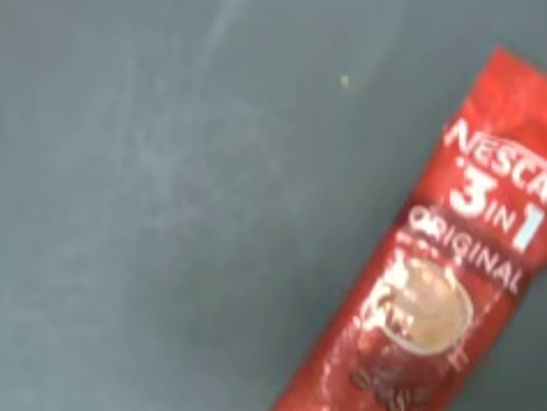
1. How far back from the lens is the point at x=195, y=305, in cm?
15.2cm
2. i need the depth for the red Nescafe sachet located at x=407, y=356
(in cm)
14.3cm
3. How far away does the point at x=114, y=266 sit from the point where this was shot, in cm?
15.3cm
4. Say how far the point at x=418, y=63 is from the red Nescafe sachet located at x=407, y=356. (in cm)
5.9cm
